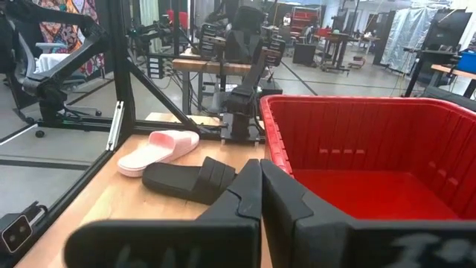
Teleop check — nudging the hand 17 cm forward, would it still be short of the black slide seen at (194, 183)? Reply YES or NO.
YES

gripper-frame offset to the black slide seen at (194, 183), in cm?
10.5 to the left / 23.3 down / 36.3 forward

